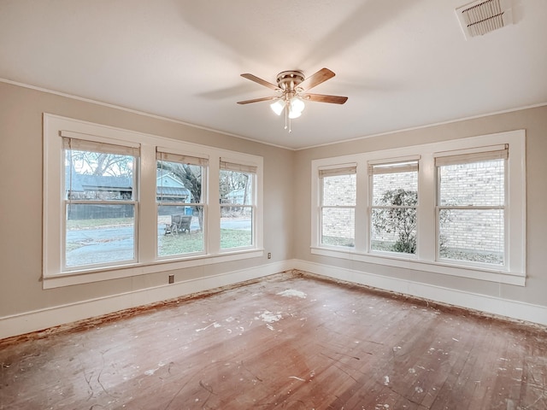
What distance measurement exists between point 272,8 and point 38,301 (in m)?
3.67

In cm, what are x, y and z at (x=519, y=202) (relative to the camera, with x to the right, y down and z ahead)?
(310, -4, 341)

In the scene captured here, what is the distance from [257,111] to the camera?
11.8ft

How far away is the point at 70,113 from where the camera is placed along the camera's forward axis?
3174 millimetres

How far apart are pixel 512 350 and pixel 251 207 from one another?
399 centimetres

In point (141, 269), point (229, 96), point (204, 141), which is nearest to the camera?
point (229, 96)

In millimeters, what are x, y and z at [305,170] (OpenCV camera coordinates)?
(684, -738, 5758)

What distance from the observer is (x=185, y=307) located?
366 cm

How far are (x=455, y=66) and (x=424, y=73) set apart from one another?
242mm

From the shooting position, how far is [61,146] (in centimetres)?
312

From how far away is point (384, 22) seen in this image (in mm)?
1873

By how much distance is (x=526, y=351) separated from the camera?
8.63 feet

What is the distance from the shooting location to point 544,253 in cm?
327

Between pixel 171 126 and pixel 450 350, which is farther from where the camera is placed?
pixel 171 126

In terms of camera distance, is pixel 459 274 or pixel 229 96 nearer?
pixel 229 96

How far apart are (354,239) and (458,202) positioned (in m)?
1.76

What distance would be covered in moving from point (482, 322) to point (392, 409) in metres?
2.27

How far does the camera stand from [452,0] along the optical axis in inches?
65.7

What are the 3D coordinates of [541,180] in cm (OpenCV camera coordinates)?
(326, -30, 329)

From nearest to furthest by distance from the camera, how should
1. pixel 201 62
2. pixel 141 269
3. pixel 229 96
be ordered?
pixel 201 62 → pixel 229 96 → pixel 141 269

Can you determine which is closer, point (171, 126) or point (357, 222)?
point (171, 126)

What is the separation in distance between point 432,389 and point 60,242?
394 centimetres

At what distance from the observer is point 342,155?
5.16 metres
